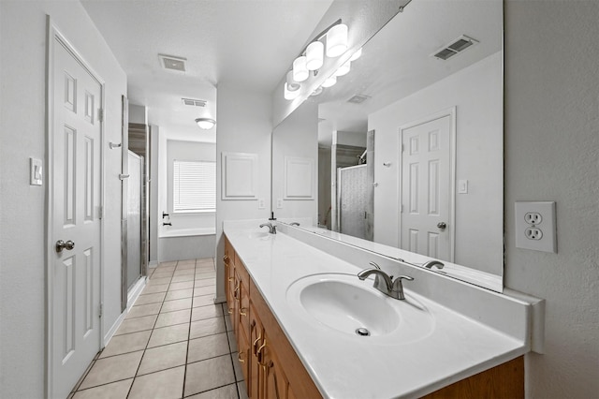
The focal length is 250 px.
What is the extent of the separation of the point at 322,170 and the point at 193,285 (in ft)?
8.25

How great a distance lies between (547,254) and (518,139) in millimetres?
295

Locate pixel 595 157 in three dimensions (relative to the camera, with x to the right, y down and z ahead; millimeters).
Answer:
(618, -87, 514)

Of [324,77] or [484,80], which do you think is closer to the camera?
[484,80]

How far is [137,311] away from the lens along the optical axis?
99.4 inches

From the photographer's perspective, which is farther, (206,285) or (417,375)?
(206,285)

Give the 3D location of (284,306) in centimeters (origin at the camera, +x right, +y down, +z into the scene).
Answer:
(-5, 35, 80)

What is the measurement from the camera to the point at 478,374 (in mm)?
542

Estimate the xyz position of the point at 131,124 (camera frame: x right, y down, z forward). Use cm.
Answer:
(-226, -101, 330)

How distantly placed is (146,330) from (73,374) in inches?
27.2

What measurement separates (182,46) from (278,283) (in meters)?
2.12

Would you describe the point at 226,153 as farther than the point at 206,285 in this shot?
No

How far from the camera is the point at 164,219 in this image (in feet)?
16.1

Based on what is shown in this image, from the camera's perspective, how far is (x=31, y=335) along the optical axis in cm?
110

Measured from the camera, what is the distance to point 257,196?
2867mm

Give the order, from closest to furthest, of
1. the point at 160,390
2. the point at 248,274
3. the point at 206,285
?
the point at 248,274 → the point at 160,390 → the point at 206,285

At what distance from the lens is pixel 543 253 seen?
59cm

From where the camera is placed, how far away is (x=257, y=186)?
2.86 metres

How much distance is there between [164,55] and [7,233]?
1.85 metres

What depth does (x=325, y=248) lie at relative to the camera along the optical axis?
5.29 feet

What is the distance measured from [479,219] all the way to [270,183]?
2.34 metres

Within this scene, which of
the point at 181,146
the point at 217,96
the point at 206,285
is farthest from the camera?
the point at 181,146

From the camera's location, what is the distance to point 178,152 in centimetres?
508
